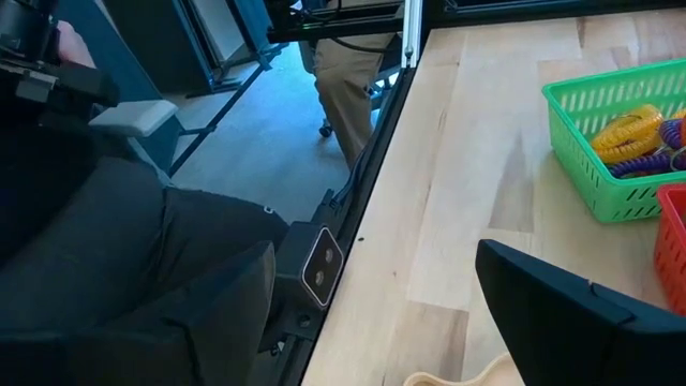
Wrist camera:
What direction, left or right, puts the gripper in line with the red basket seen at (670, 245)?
right
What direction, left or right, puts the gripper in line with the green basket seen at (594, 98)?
right
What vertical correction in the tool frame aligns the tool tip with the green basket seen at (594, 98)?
up by 3.0 centimetres
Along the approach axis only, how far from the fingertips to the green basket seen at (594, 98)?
18.9 centimetres
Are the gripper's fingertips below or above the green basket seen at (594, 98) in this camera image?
below
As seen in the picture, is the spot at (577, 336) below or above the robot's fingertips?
below
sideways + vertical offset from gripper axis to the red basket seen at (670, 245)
right by 16.1 centimetres, down by 3.6 centimetres
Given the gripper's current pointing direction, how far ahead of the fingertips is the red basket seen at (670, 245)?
6.8 centimetres
